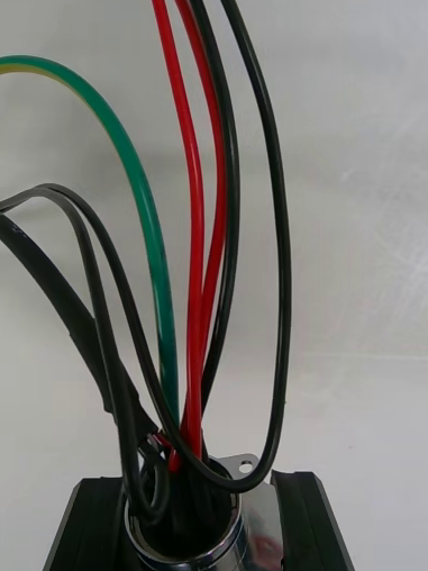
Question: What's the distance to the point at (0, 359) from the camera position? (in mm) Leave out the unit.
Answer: 201

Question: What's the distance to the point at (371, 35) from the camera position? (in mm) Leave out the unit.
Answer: 135

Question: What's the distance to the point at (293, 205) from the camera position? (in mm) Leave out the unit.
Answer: 153

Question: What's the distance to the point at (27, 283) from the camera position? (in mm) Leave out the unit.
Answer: 187

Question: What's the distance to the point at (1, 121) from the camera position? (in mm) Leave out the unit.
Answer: 170

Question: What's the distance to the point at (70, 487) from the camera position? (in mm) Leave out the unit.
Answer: 212

